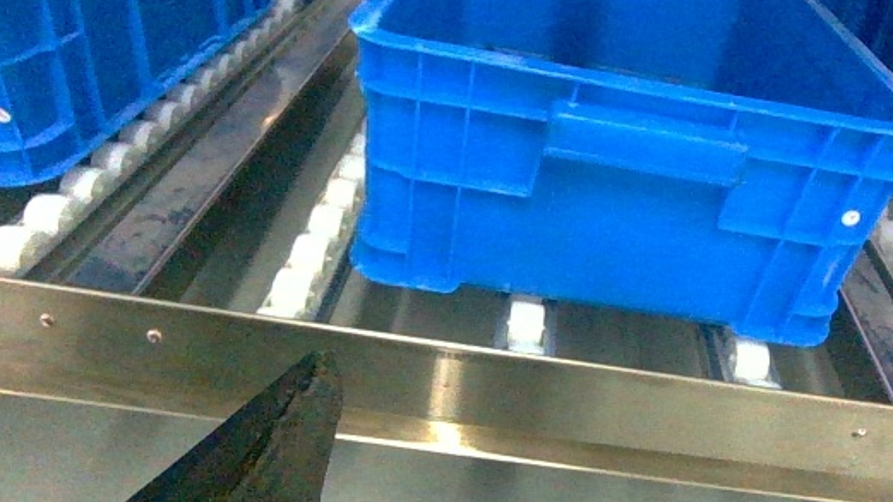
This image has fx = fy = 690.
Could you estimate how far the large blue crate at (623, 122) is from the fingertips of the gripper, in centimeters?

about 25.7 centimeters

